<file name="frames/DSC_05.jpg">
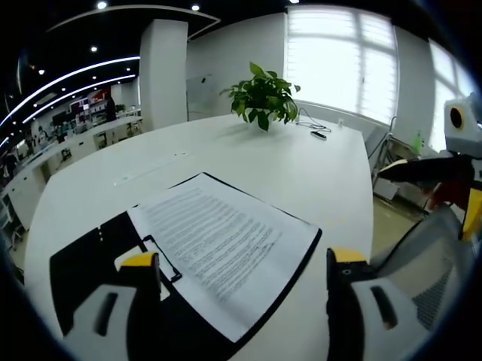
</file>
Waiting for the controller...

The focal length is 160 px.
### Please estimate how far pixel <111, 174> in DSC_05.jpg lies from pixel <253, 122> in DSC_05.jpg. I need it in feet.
2.2 feet

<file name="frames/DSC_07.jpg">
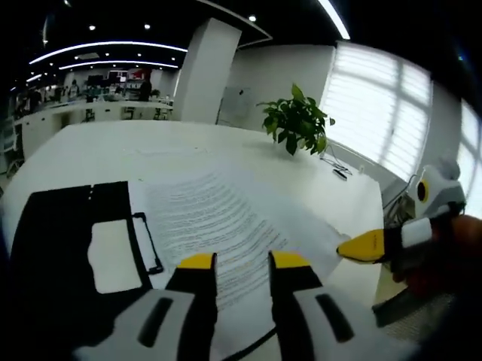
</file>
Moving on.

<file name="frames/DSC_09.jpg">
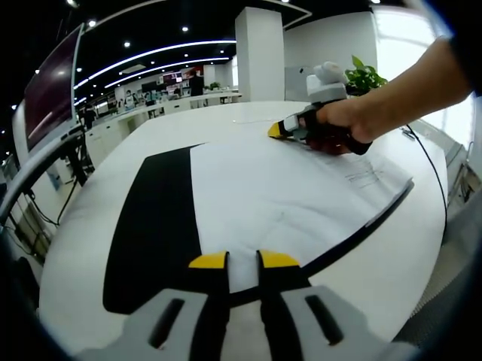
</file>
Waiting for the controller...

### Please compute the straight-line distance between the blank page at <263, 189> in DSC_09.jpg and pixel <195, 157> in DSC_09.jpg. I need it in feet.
0.5 feet

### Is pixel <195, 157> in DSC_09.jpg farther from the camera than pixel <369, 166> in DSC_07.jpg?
no

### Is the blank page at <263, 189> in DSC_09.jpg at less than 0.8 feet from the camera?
yes

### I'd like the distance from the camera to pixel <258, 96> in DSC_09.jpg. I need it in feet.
8.4 feet

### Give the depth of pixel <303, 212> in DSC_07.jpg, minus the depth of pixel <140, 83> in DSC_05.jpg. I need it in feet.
-5.7 feet

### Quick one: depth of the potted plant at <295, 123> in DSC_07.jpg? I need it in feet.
2.3 feet

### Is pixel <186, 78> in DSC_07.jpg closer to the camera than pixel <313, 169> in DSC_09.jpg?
no

